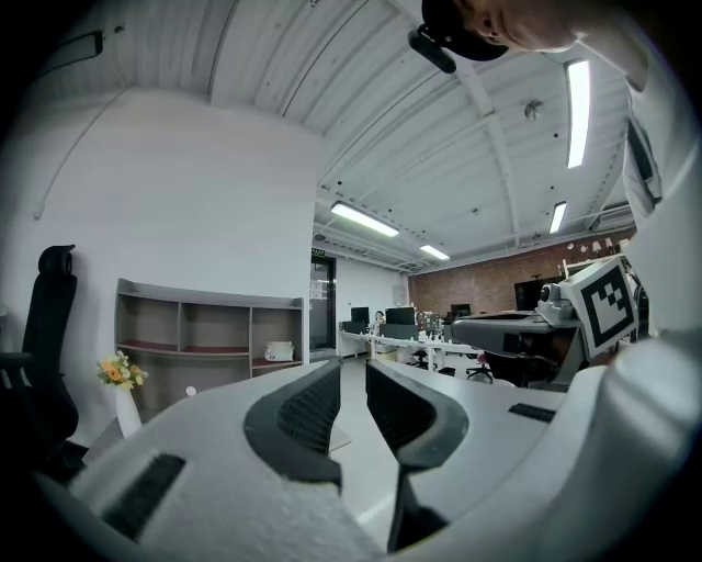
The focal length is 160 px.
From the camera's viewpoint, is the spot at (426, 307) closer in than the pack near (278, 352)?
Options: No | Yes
No
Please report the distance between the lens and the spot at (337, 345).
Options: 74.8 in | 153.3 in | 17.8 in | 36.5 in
153.3 in
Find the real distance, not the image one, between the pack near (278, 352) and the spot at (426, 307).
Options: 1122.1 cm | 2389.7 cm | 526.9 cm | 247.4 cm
526.9 cm
